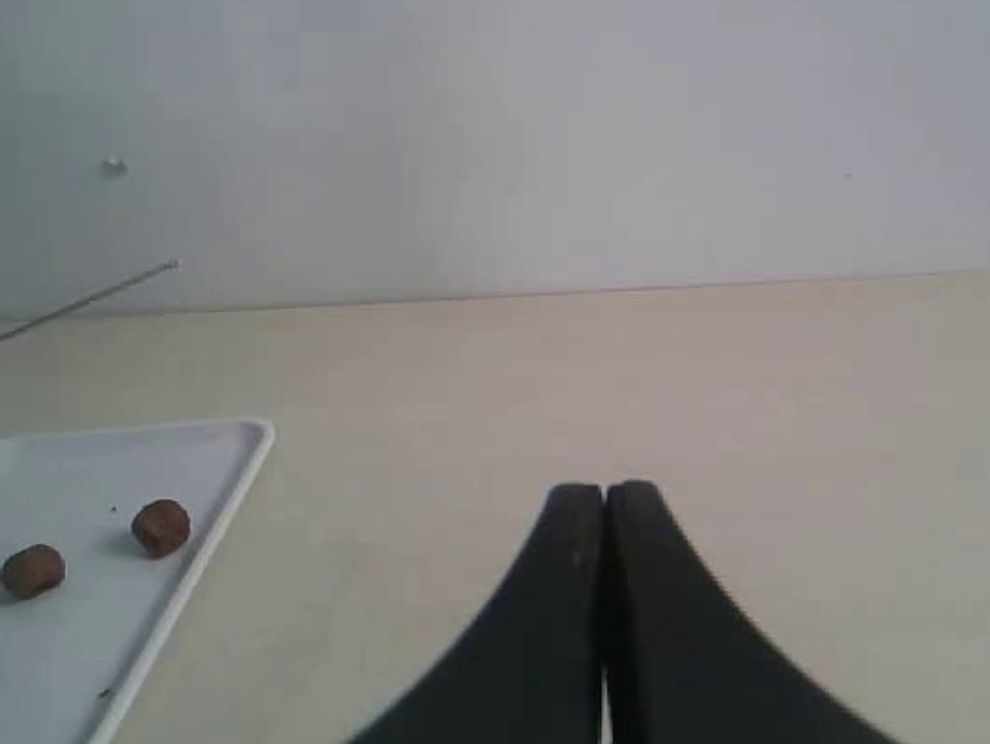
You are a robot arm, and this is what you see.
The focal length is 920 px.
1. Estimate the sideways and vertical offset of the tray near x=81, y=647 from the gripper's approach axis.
Go 8.7 inches left and 8.2 inches down.
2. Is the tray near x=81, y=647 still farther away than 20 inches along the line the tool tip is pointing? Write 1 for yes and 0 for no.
0
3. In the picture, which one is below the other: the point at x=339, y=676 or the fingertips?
The point at x=339, y=676 appears below the fingertips in the picture.
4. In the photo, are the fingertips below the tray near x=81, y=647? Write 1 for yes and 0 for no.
0.
